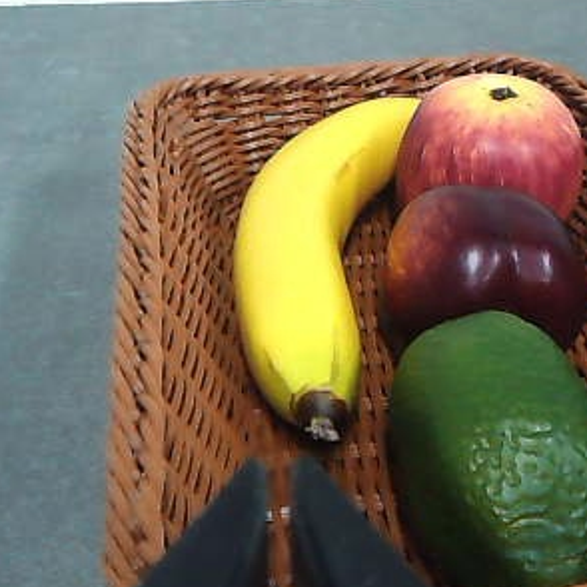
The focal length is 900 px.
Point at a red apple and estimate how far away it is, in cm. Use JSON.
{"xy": [492, 142], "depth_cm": 32.2}
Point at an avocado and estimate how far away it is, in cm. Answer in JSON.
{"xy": [508, 454], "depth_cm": 20.9}
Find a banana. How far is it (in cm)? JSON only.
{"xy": [306, 266], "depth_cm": 29.2}
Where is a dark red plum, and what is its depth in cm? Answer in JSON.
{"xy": [488, 256], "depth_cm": 27.5}
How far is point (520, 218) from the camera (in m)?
0.284
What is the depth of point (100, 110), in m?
0.534
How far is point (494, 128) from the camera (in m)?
0.324
